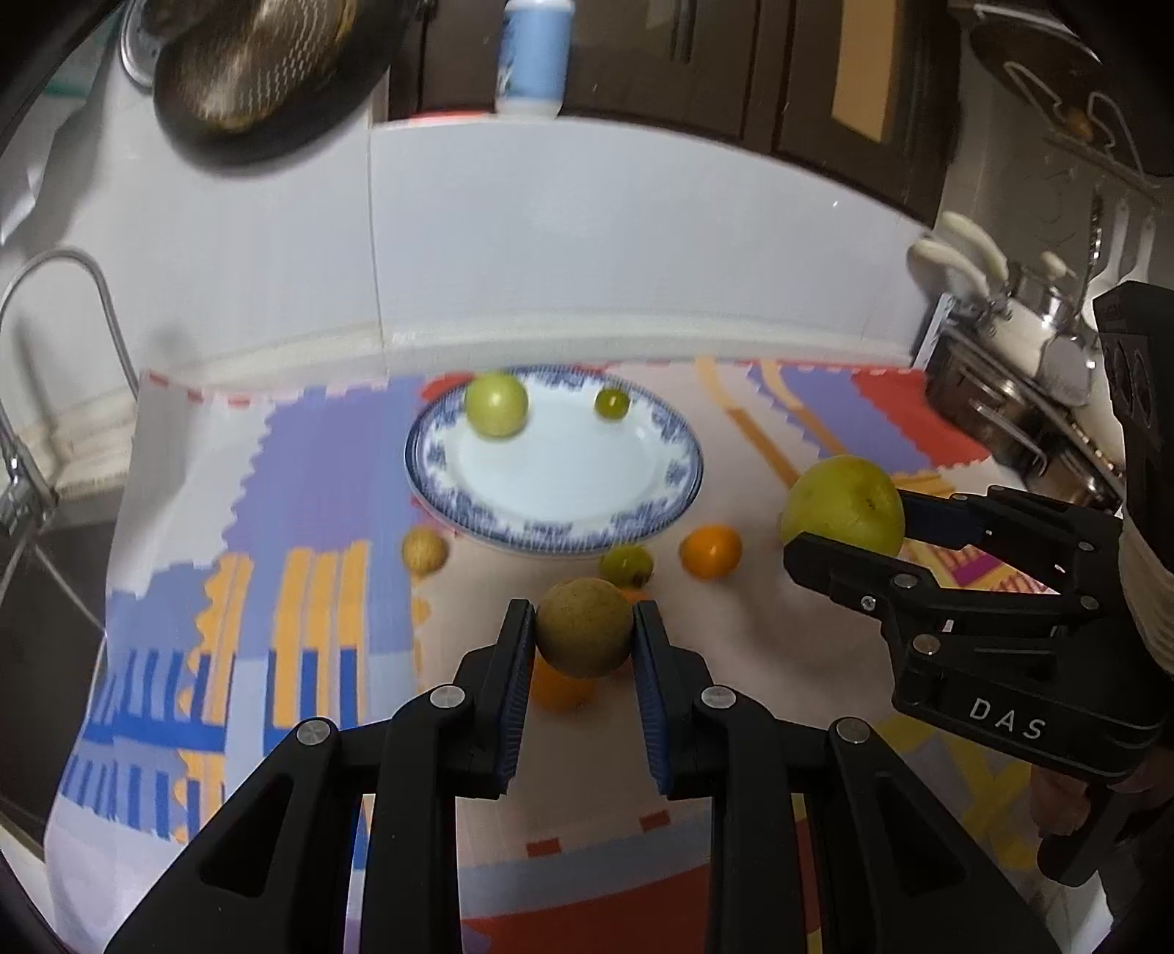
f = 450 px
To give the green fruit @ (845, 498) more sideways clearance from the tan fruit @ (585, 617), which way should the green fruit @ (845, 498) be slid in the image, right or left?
right

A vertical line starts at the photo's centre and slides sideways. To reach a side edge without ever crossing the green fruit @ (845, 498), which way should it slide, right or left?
left

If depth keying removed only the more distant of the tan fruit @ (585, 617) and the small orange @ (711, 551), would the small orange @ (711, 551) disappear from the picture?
yes

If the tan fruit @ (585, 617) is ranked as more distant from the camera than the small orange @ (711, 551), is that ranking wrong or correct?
wrong

